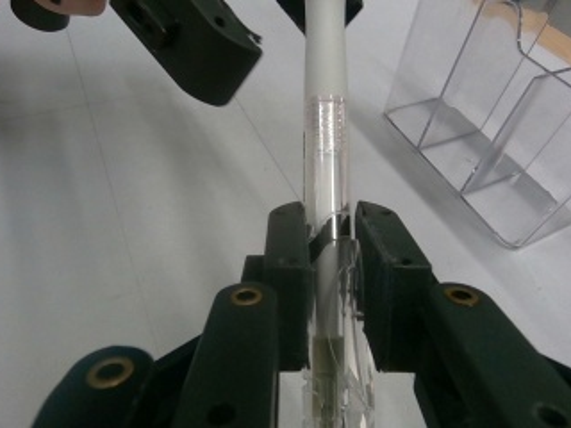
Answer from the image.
Depth to point <434, 107>, please.

22.0 cm

Along the viewing direction, how far away is point <281, 25>?

33.7 cm

Let me know the depth of point <461, 255>.

20.0 cm

How far into the scene is point <40, 353>, counting from the camera?

15.6 cm

Range to point <118, 309>?

17.0 cm

